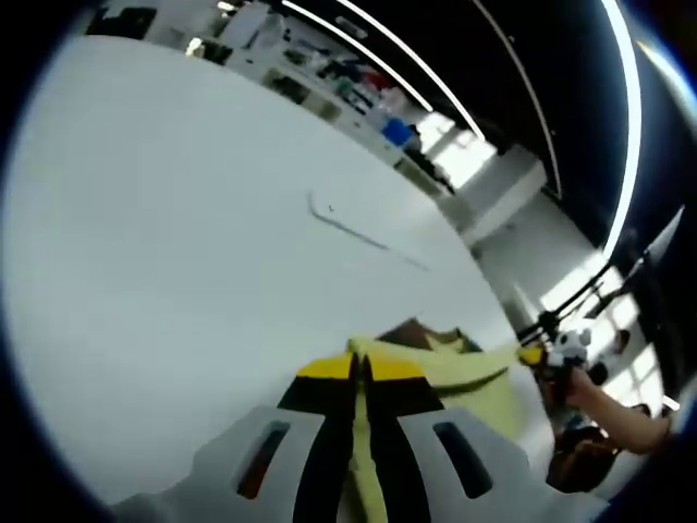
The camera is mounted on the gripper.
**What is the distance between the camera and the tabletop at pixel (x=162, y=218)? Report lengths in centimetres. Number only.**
12

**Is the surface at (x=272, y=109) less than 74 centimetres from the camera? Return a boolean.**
true

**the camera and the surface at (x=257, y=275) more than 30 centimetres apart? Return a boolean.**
false

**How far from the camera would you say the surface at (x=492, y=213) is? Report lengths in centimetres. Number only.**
365

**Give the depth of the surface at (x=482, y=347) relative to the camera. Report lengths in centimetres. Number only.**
35

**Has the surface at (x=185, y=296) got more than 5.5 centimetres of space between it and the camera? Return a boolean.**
true

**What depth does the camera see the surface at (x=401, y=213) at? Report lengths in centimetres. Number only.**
52

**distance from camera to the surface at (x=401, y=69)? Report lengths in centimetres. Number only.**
463

